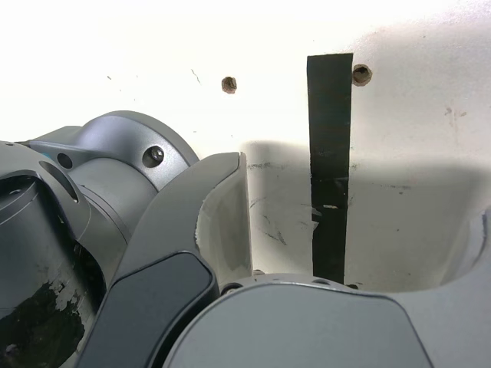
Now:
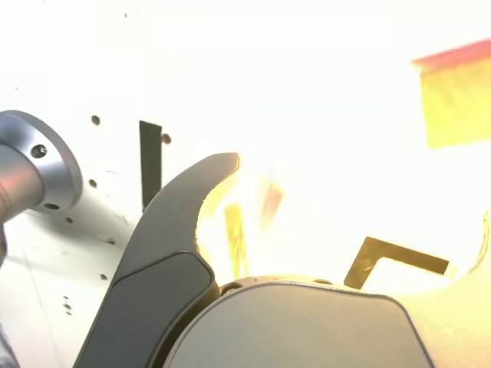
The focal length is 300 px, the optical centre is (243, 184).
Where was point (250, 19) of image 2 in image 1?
out of view
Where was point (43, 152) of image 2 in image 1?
[158, 158]
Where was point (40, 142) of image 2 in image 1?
[153, 144]
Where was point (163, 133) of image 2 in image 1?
[356, 64]
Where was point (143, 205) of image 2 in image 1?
[314, 208]
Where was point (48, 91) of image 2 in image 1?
[153, 63]
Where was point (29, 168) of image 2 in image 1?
[142, 182]
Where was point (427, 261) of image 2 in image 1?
out of view
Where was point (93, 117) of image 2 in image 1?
[225, 81]
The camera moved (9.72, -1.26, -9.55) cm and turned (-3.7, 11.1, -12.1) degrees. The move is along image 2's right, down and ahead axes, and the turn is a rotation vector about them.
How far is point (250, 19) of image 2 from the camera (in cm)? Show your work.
Match in image 1: out of view, so can't triangulate
Depth by eye ≈ 17.7 cm
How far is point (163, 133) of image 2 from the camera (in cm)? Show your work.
Match in image 1: (356, 64)
Lens distortion: small
Without the rotation = (356, 64) rotated by (3.7, -11.1, 12.1) degrees = (319, 69)
Shift in x = 319 - 163 = 156 px
Pixels from centre = 319 - 243 = 76 px
Depth = (focal length × move right - pixels from centre × move ahead) / shift = (300 × 9.72 - 76 × (-9.55)) / 156 = (2916 - (-725.8)) / 156 = 3641.8 / 156 = 23.3 cm
